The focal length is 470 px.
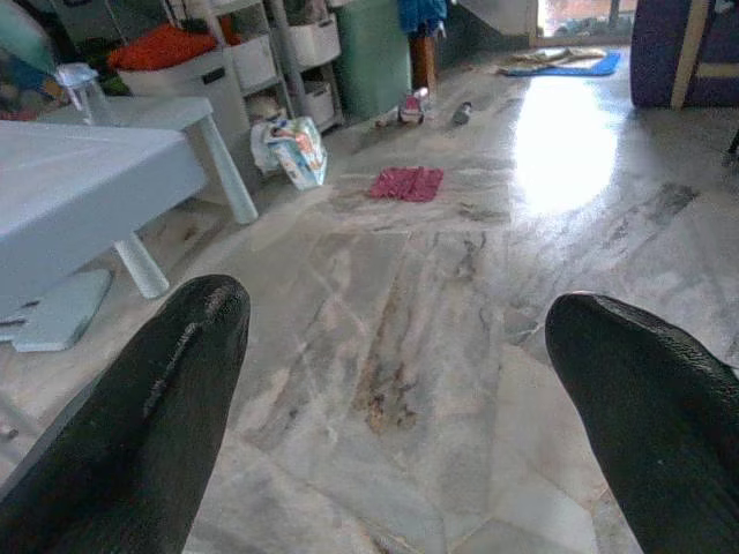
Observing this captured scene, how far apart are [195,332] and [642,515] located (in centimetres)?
7.6

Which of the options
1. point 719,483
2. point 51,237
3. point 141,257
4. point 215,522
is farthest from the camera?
point 141,257

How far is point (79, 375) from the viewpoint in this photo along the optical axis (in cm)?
120.4

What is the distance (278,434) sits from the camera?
37.66 inches

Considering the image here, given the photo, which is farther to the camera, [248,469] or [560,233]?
[560,233]

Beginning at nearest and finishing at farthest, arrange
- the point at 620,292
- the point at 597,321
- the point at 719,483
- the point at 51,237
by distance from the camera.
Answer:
the point at 719,483
the point at 597,321
the point at 51,237
the point at 620,292

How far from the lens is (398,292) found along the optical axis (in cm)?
123.6

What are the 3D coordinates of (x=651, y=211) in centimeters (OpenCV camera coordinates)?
(79.6, -18.0, 134.2)

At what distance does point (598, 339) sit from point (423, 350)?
1.002 m

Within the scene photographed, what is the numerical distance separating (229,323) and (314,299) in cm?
118.9

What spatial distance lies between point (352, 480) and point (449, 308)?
47.9 centimetres

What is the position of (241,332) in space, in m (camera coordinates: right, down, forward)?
(-0.027, 0.012, 0.095)

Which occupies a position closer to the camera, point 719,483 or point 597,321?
point 719,483

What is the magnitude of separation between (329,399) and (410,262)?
487 millimetres

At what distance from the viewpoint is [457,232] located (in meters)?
1.408

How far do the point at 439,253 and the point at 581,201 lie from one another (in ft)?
1.593

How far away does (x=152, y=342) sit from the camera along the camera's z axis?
0.072 m

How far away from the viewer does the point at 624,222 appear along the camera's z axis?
132.5 cm

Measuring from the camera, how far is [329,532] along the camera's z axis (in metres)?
0.795

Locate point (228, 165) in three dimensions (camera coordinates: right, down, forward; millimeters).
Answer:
(-476, -356, 1532)

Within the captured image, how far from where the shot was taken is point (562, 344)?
96 millimetres

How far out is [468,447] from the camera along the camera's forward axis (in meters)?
0.873

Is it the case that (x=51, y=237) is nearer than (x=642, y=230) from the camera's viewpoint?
Yes
